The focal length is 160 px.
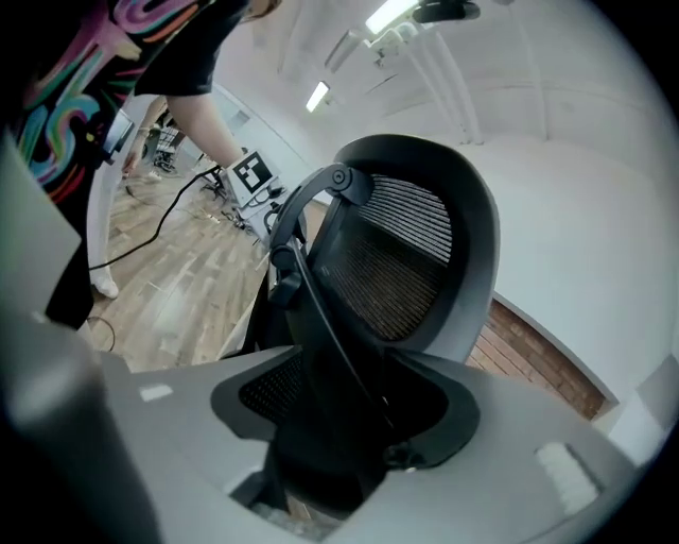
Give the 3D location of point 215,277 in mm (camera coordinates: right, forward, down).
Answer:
(-1254, 1350, 70)

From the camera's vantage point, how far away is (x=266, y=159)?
0.231m

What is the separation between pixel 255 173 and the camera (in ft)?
0.752

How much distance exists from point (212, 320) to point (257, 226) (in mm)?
1197

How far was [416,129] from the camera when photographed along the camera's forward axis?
168.5 centimetres

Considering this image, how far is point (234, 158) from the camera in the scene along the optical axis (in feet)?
0.665

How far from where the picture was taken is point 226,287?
4.570ft

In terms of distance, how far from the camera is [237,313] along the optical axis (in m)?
1.263

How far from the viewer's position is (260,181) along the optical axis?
0.791 feet

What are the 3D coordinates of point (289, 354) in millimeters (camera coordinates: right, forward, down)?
(-28, 77, 44)

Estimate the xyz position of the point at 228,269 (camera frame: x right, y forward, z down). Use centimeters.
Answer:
(-130.3, 161.4, -1.7)

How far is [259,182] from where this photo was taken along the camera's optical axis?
0.241 m

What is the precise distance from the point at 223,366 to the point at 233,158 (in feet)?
0.980

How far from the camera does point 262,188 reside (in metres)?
0.250

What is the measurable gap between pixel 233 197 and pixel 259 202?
4.9 cm
